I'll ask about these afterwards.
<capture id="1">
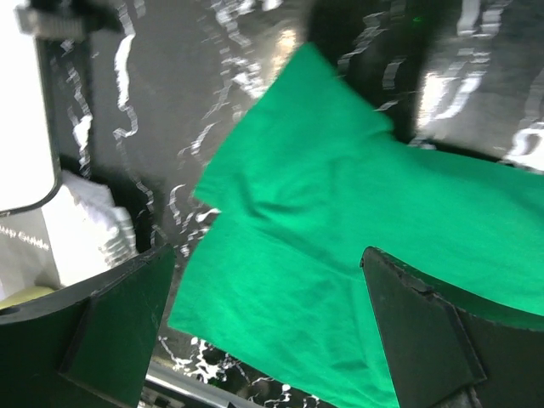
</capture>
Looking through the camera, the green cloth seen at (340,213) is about 22.2 centimetres away.
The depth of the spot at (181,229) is 28.1 centimetres.
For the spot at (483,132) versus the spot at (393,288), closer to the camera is the spot at (393,288).
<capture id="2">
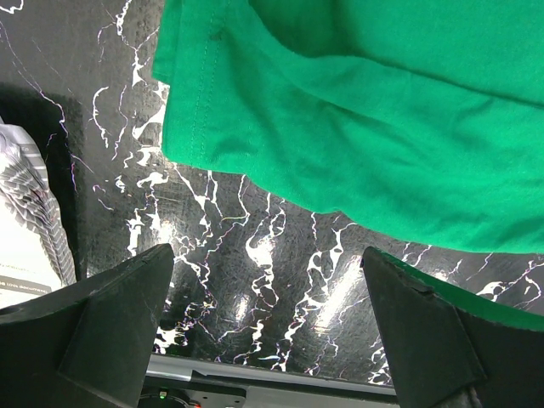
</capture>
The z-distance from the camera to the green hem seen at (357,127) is 19.4 centimetres.
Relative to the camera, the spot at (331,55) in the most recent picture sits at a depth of 17.2 centimetres.
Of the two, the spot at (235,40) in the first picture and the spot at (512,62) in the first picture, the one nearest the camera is the spot at (512,62) in the first picture.
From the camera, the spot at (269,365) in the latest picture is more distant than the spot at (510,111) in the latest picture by 18.7 centimetres.
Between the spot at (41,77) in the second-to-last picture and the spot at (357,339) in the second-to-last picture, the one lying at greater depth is the spot at (357,339) in the second-to-last picture.
